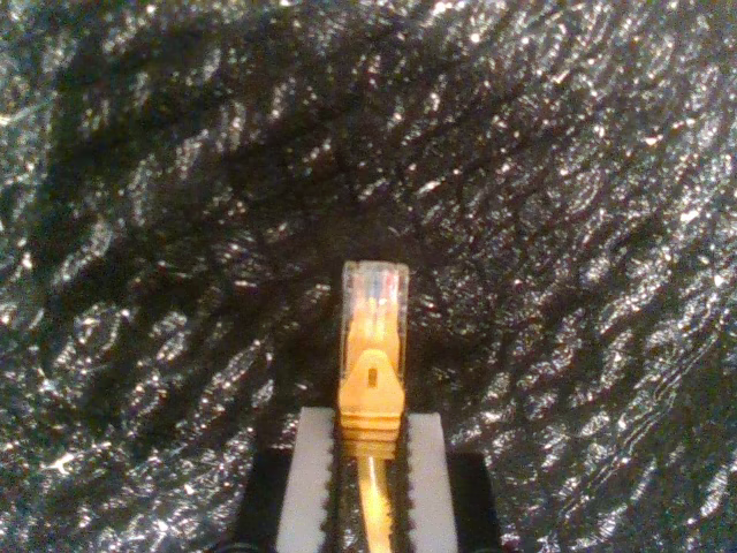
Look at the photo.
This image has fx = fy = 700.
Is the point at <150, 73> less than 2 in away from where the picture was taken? no
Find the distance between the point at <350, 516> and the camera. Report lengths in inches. 6.1 in from the camera.
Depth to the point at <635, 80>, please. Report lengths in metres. Close to 0.134 m.
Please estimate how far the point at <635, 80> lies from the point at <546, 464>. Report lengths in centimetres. Roughly 8.6 cm.
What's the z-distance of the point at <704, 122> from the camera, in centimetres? Roughly 14.0 cm from the viewpoint.
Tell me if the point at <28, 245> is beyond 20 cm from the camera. no
